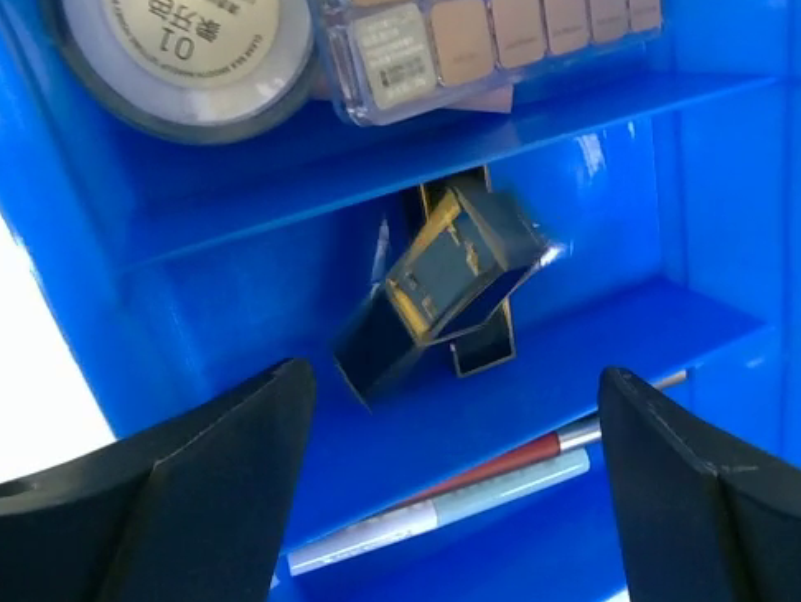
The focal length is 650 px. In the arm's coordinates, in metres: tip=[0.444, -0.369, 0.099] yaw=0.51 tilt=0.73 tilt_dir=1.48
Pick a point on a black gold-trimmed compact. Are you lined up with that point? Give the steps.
Black gold-trimmed compact: pixel (445, 289)
Going straight down, the gripper lands at: (387, 319)
Offset right in the image ≈ 0.011 m
Offset up in the image ≈ 0.012 m
Image right, in the arm's axes = (cos(yaw), sin(yaw)) = (cos(0.51), sin(0.51)) = (0.873, 0.488)
Image up, in the arm's axes = (-sin(yaw), cos(yaw)) = (-0.488, 0.873)
Move = offset right · image right + offset up · image up = 0.011 · (0.873, 0.488) + 0.012 · (-0.488, 0.873) = (0.004, 0.016) m
Target = tip + move = (0.444, -0.369) + (0.004, 0.016) = (0.448, -0.353) m
Distance to move = √(0.004² + 0.016²) = 0.016 m
Lined up (within 0.02 m)? 0.016 < 0.02, so yes
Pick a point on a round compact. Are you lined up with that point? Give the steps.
Round compact: pixel (183, 2)
Going straight down, the gripper lands at: (387, 319)
Offset right in the image ≈ -0.046 m
Offset up in the image ≈ 0.082 m
Image right, in the arm's axes = (cos(yaw), sin(yaw)) = (cos(0.51), sin(0.51)) = (0.873, 0.488)
Image up, in the arm's axes = (-sin(yaw), cos(yaw)) = (-0.488, 0.873)
Move = offset right · image right + offset up · image up = -0.046 · (0.873, 0.488) + 0.082 · (-0.488, 0.873) = (-0.080, 0.049) m
Target = tip + move = (0.444, -0.369) + (-0.080, 0.049) = (0.364, -0.320) m
Distance to move = √((-0.080)² + 0.049²) = 0.094 m
Lined up (within 0.02 m)? 0.094 ≥ 0.02, so no
